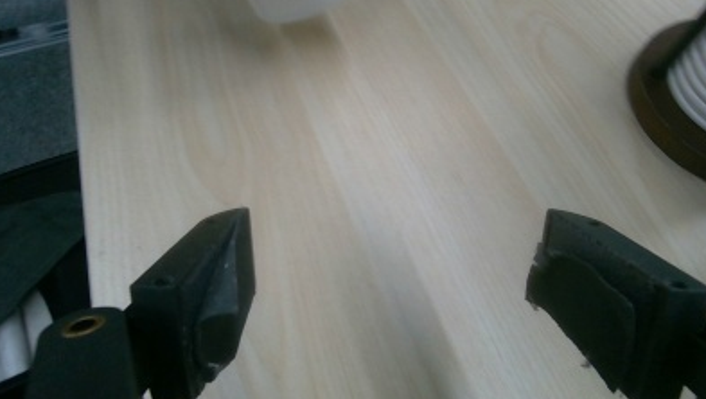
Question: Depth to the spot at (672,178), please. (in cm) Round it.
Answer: The spot at (672,178) sits about 18 cm away.

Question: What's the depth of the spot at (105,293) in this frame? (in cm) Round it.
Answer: Maybe 16 cm.

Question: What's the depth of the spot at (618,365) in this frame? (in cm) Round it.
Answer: 7 cm, roughly.

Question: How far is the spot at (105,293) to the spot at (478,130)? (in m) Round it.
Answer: Straight line: 0.18 m.

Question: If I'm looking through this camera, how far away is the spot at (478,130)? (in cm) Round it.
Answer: About 19 cm from the camera.

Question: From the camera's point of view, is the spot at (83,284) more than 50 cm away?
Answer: no

